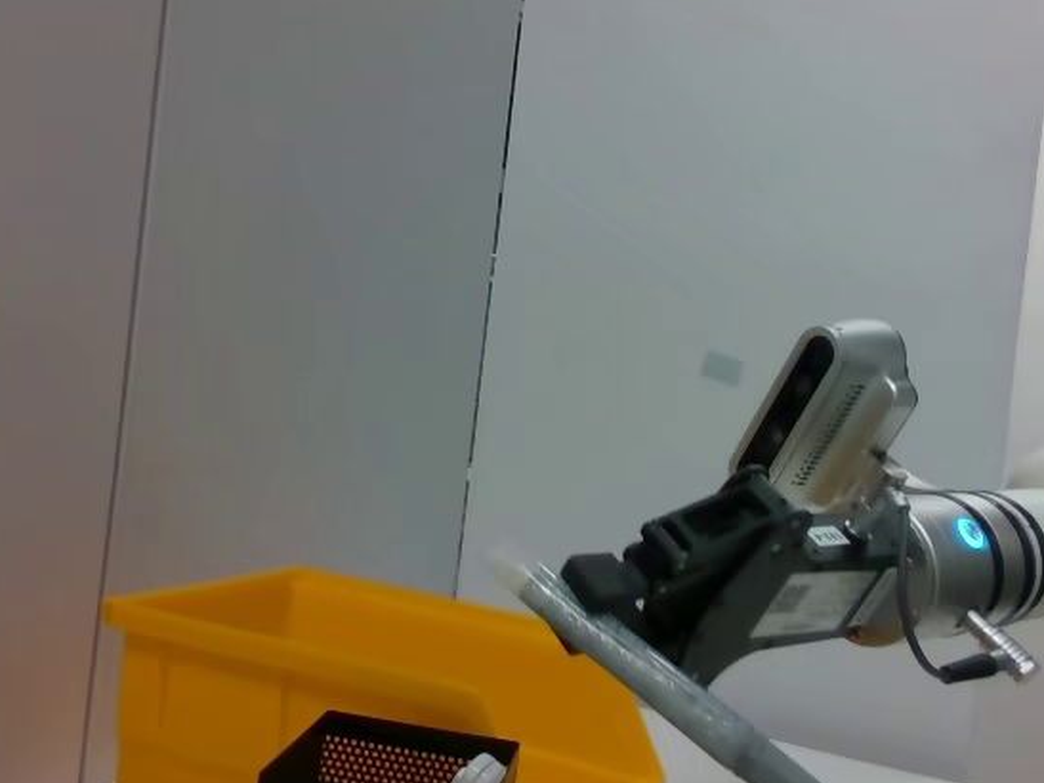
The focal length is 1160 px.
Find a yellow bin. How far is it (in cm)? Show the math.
Location: (233, 663)
Edge pixels: (121, 709), (636, 709)
Size in the image = 636 - 121 = 515 px
True size ≈ 22.8 cm
Distance = focal length * true size / size in the image = 1160 * 22.8 / 515 = 51.4 cm
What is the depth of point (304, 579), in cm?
61.5
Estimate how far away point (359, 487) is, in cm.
81.3
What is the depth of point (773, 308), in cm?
88.8
